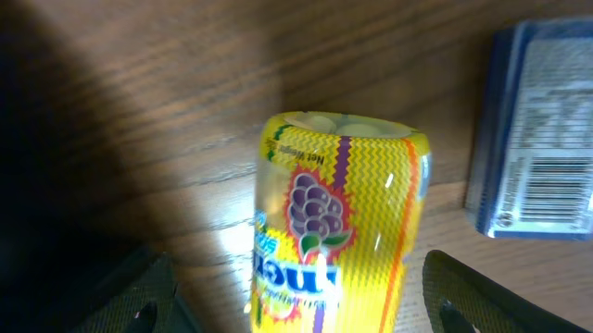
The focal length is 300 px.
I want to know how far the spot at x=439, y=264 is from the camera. approx. 8 cm
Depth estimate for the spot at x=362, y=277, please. approx. 8 cm
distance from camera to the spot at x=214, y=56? approx. 13 cm
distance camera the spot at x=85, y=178 approx. 15 cm
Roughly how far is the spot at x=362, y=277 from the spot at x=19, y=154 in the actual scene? approx. 18 cm
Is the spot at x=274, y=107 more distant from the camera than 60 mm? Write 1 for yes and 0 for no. 1
